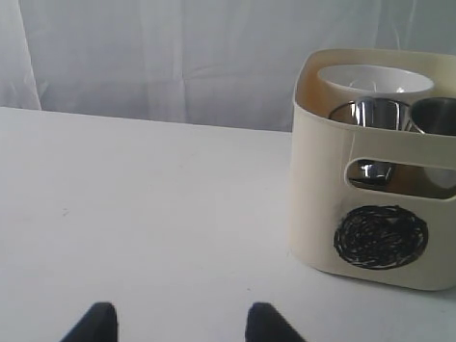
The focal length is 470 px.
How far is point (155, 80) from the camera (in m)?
0.840
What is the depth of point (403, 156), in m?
0.384
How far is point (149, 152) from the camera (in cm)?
70.0
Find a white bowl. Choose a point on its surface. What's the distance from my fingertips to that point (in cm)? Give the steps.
Where the fingertips would meet: pixel (182, 336), depth ≈ 12.0 cm
White bowl: pixel (345, 82), depth ≈ 58.1 cm
Ahead = object depth - fingertip depth = 58.1 - 12.0 = 46.1 cm
Right of the fingertips ≈ 20.5 cm
Down from the fingertips ≈ -18.7 cm
Straight-line distance = sqrt(ahead^2 + right^2 + down^2) = sqrt(46.1^2 + 20.5^2 + (-18.7)^2) = 53.8 cm
